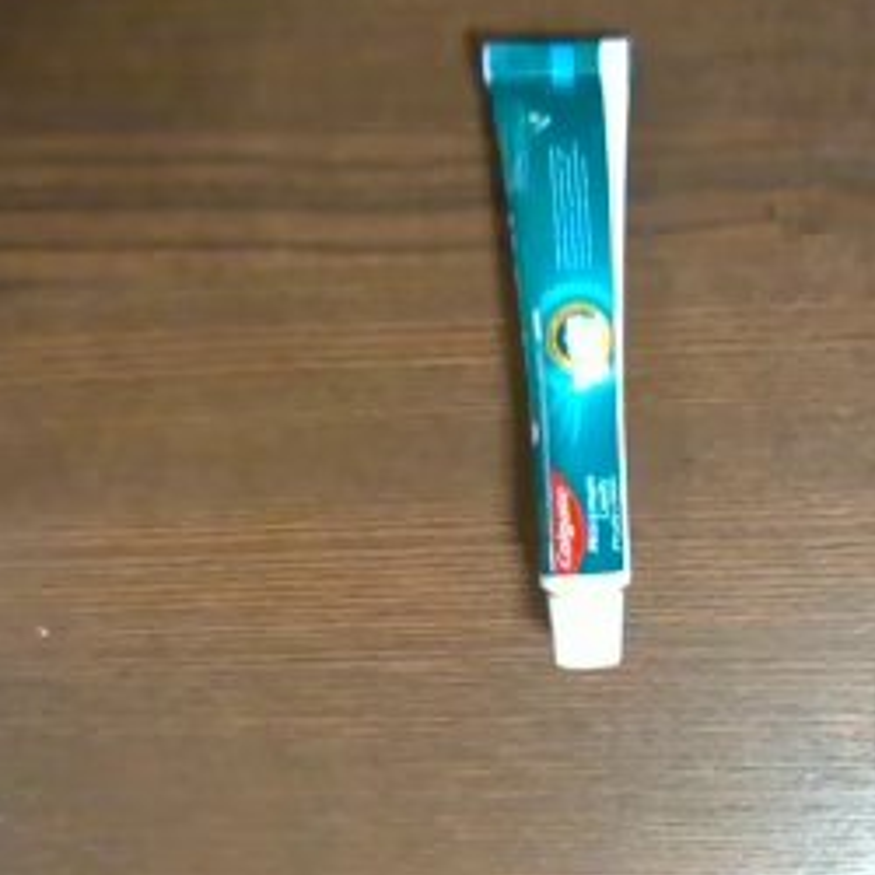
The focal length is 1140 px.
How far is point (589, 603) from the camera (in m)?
0.270
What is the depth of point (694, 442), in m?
0.284
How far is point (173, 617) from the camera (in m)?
0.295
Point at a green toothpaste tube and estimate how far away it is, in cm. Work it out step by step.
Position in the image: (554, 82)
Edge pixels: (556, 40), (556, 656)
Size in the image = 656 - 40 = 616 px
Actual size ≈ 14.5 cm
Distance = focal length × actual size / size in the image = 1140 × 14.5 / 616 = 26.8 cm
